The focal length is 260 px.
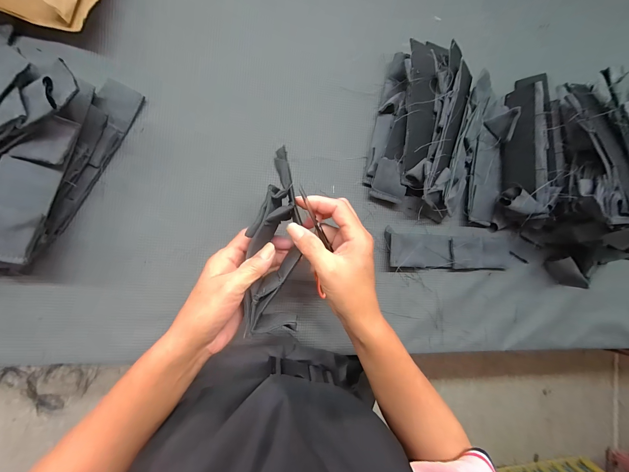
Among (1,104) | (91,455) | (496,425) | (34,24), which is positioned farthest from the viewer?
(496,425)

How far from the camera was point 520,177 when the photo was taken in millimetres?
393

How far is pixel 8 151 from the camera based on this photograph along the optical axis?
25.2cm

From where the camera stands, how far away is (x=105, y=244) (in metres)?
0.34

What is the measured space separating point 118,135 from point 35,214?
11.8 centimetres

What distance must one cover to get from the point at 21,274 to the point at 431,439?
1.531 feet

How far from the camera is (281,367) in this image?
0.995ft

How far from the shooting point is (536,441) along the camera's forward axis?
1.34 metres

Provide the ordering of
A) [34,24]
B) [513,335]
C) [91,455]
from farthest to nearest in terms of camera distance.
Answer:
[513,335] → [34,24] → [91,455]

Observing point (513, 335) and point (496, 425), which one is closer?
point (513, 335)

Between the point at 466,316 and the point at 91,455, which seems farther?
the point at 466,316

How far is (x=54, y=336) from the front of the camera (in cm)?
30.9

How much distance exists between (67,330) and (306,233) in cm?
32.0

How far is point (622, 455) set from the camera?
139.4 centimetres

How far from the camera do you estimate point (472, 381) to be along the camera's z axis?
1.32 meters

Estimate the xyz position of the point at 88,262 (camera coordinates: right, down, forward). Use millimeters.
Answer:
(-279, 33, 327)

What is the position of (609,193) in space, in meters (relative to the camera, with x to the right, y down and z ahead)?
(0.353, -0.051, 0.318)

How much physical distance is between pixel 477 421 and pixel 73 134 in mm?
1812

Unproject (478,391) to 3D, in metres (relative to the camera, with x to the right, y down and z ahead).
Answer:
(0.820, 0.776, 1.323)

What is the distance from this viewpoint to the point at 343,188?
371mm

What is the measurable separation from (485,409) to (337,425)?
61.14 inches

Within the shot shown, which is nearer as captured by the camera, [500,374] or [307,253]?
[307,253]

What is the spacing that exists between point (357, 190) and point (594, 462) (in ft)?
6.92
